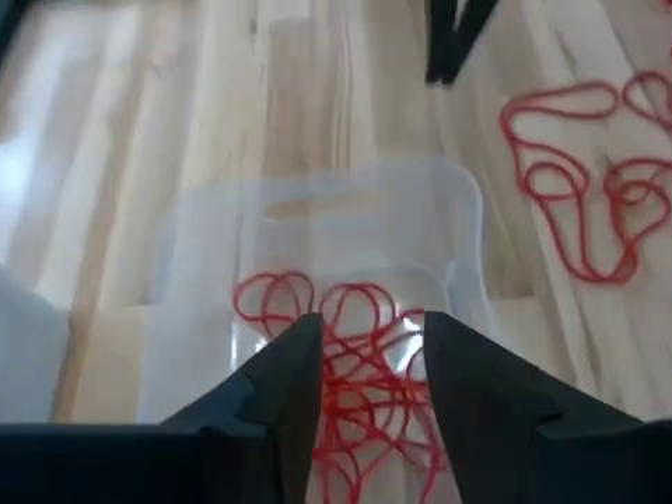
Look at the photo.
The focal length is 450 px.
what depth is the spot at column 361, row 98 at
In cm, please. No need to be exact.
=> 32
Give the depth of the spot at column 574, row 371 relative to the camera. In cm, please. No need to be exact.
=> 22
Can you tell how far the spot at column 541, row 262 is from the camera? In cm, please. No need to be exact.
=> 25
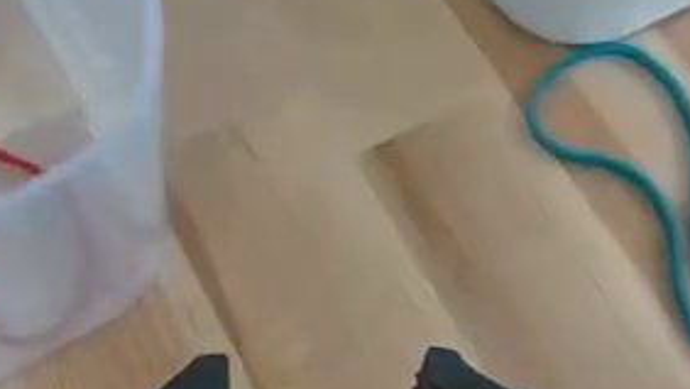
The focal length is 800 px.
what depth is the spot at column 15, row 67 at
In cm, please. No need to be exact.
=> 20
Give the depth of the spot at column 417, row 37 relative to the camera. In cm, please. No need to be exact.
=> 21
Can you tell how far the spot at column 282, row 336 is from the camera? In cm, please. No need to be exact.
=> 17
